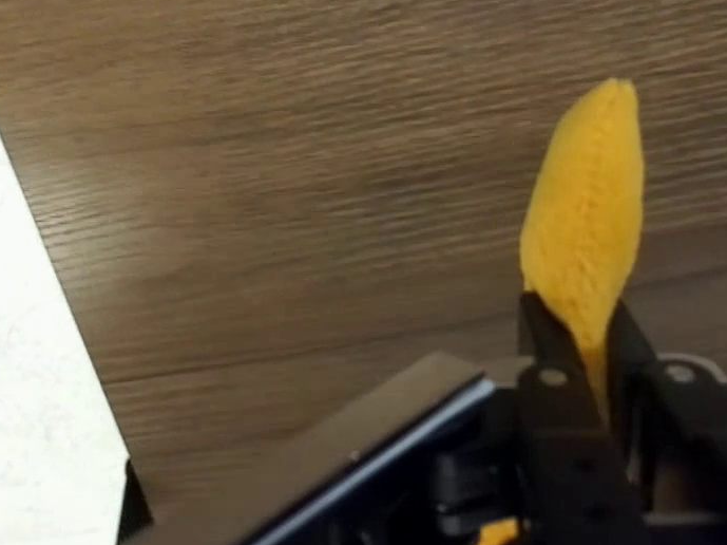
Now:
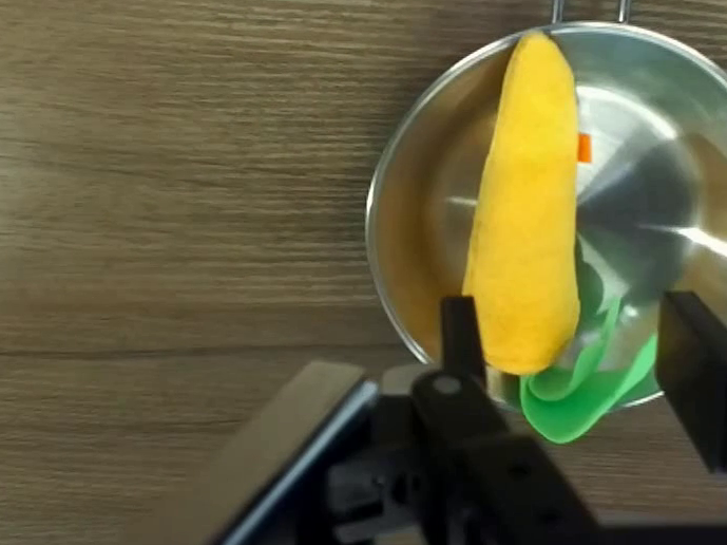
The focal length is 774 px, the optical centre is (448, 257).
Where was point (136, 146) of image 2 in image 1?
[517, 78]
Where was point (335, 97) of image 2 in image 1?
out of view
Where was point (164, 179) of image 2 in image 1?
[550, 109]
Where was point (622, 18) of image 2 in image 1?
out of view
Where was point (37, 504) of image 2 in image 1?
hidden
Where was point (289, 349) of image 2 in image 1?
[699, 277]
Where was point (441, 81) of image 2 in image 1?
out of view
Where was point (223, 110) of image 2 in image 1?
[613, 13]
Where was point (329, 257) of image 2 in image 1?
out of view
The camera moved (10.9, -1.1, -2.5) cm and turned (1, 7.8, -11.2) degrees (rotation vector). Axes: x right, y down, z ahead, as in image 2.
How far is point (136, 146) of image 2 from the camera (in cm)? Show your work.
Same point in image 1: (517, 78)
Lens distortion: small
With the camera's turn undone = (517, 78) rotated by (-1, -7.8, 11.2) degrees = (444, 100)
Parallax in x = 444 - 136 = 308 px
Pixels from centre = 444 - 448 = -4 px
Depth = (focal length · move right - pixels from centre · move ahead) / parallax = (774 · 10.9 - (-4) · (-2.5)) / 308 = (8436.6 - 10) / 308 = 8426.6 / 308 = 27.4 cm
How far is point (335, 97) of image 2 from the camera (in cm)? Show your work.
Same point in image 1: out of view, so can't triangulate
Estimated depth ≈ 26.7 cm
